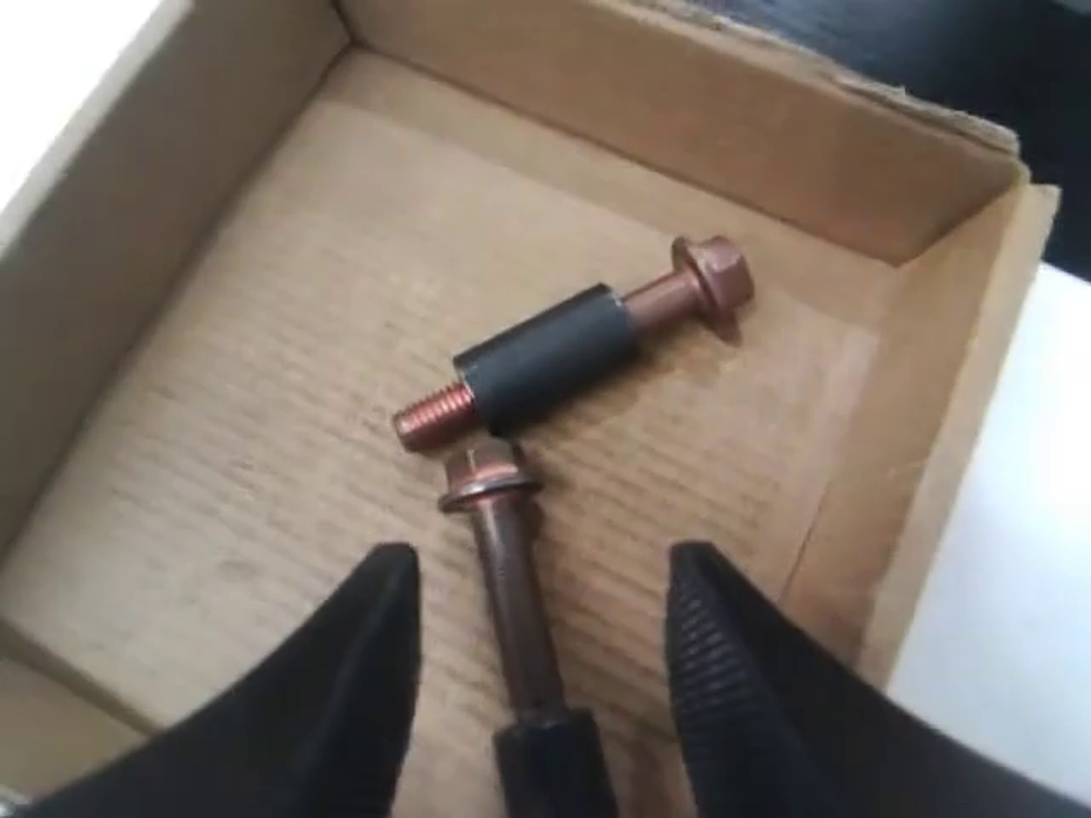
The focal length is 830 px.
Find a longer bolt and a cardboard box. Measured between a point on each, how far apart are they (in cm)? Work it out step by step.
Longer bolt: pixel (551, 357), depth ≈ 15.8 cm
Cardboard box: pixel (300, 212), depth ≈ 18.8 cm
Gap in the image plane ≈ 6.5 cm
Depth gap = 18.8 - 15.8 = 3.0 cm
Straight-line distance = √(gap in the image plane² + depth gap²) = √(6.5² + 3.0²) = 7.2 cm
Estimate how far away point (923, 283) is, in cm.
15.9
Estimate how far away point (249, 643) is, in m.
0.161
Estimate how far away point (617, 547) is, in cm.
16.2
